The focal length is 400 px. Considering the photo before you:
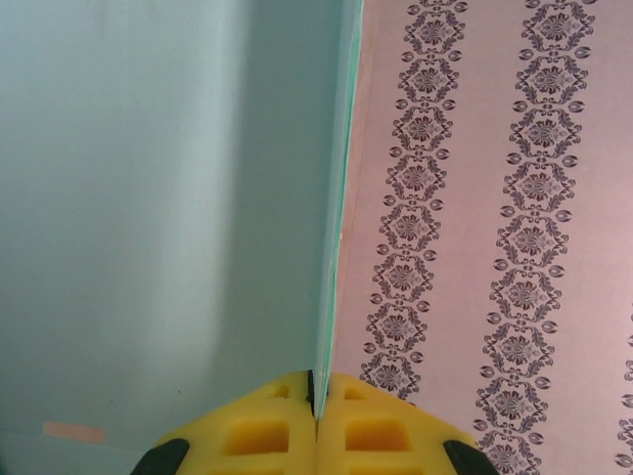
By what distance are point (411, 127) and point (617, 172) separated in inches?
8.69

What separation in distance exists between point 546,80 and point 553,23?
0.065 m

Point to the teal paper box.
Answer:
(151, 198)

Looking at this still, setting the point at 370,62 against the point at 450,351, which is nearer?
the point at 450,351

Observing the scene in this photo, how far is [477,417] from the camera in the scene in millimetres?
441

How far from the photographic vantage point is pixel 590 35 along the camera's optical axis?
0.435m

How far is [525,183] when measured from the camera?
44.4 cm

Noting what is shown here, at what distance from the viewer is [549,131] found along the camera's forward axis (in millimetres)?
440

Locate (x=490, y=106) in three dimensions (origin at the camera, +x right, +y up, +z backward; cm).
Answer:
(19.9, 14.9, -46.1)

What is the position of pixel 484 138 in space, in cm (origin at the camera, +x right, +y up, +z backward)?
(19.2, 11.3, -46.1)

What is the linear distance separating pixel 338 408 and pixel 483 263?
420 mm

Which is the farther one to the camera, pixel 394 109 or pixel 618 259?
pixel 394 109

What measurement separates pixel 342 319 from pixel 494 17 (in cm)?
39.8

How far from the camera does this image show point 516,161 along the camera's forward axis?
17.66 inches

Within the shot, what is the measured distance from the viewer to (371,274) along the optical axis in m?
0.489

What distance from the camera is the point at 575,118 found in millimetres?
433

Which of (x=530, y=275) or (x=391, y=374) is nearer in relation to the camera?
(x=530, y=275)

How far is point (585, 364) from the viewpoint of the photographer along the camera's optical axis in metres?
0.413
